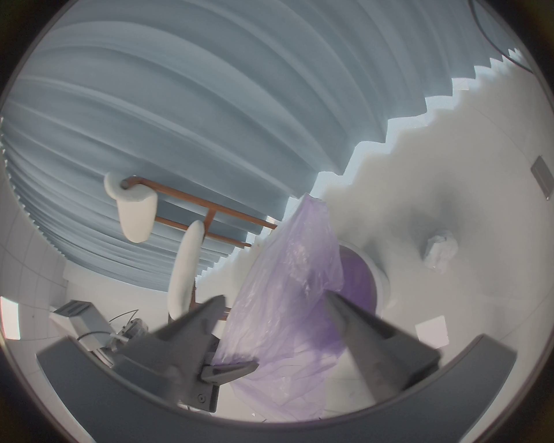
When the point at (277,161) and the point at (258,110) are compared by distance to the camera, the closer is the point at (258,110).
Measured in 3D, the distance from the point at (383,207) to the point at (258,110) is 491 millimeters.
The scene depth at the point at (192,206) is 640 millimeters.
The photo places the point at (193,238) at a depth of 454 millimeters.
